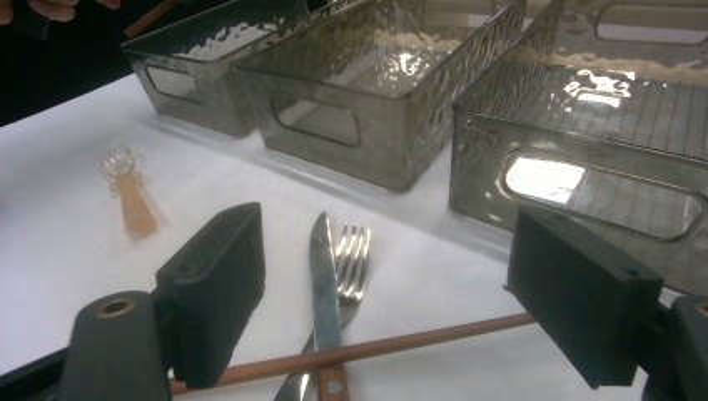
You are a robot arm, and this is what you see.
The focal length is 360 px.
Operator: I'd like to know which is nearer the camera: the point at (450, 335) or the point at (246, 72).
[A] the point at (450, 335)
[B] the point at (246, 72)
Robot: A
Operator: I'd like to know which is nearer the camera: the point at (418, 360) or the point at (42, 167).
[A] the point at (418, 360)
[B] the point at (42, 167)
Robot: A
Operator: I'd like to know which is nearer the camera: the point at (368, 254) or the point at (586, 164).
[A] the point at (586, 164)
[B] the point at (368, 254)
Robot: A
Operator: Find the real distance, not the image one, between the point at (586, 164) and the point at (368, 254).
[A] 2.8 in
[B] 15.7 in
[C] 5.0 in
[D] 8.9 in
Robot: C
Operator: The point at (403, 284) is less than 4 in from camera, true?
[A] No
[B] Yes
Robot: A
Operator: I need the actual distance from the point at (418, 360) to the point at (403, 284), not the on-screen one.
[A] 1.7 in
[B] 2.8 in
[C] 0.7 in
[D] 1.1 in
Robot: A
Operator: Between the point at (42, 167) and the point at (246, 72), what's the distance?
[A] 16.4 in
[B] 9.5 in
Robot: B
